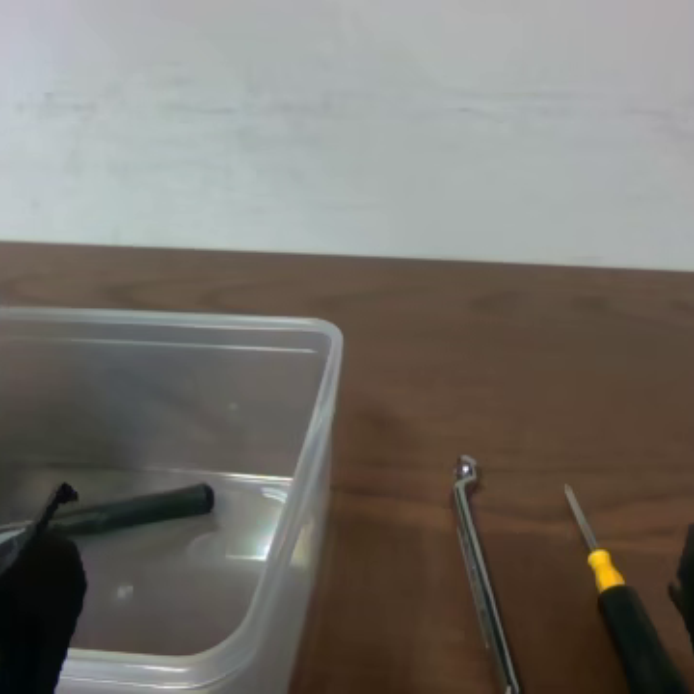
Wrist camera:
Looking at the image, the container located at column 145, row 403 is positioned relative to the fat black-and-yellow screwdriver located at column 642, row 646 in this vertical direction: up.
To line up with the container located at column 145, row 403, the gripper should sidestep left.
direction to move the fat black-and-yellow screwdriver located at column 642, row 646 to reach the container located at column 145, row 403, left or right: left
